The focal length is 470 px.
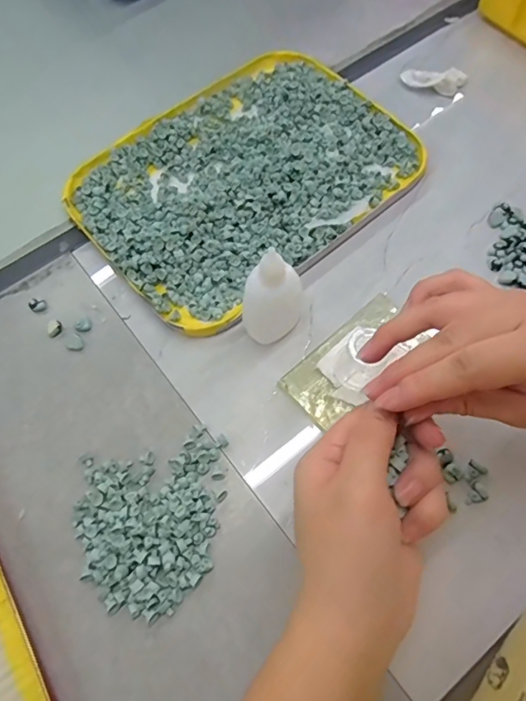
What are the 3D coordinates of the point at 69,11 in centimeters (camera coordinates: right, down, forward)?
(-24.1, -42.2, 59.4)

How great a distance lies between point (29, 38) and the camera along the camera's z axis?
1.986 ft

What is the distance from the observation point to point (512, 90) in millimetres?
452

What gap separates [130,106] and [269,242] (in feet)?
1.475

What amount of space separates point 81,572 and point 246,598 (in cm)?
10.2

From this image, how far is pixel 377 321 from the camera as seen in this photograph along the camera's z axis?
0.349 metres

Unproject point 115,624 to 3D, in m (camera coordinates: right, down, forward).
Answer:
(-0.087, 0.161, 0.272)

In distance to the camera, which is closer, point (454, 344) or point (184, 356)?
point (454, 344)

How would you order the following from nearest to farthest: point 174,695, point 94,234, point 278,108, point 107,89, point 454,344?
point 454,344 → point 174,695 → point 94,234 → point 278,108 → point 107,89

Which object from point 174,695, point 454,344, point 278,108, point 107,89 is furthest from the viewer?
point 107,89

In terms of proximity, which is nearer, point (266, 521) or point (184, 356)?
point (266, 521)

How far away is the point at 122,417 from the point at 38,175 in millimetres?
526

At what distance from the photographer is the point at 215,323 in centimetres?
34.5

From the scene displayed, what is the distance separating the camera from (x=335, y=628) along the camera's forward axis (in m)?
0.193

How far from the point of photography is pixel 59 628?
27.3cm

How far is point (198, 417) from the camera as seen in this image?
32.6cm

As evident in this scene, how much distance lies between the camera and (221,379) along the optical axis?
337mm

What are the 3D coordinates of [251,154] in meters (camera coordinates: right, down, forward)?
(-0.010, -0.169, 0.407)

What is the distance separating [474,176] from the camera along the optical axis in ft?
1.335

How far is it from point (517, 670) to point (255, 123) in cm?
43.2

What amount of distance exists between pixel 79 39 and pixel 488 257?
0.587 metres

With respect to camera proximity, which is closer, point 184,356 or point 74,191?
point 184,356

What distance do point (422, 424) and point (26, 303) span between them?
30.4 centimetres
